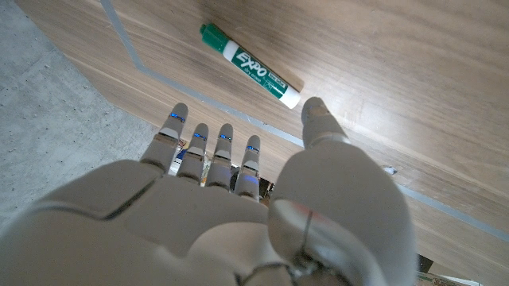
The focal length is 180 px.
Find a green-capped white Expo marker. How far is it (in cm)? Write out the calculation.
Location: (215, 38)
Edge pixels: (201, 26), (296, 103)
Size in pixels = sqrt((296 - 201)**2 + (103 - 26)**2) = 122 px
Physical size ~ 12.2 cm
Distance = focal length * physical size / size in pixels = 180 * 12.2 / 122 = 18.0 cm
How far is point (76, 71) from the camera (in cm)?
42.0
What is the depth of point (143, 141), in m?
0.78
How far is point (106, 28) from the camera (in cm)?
24.7
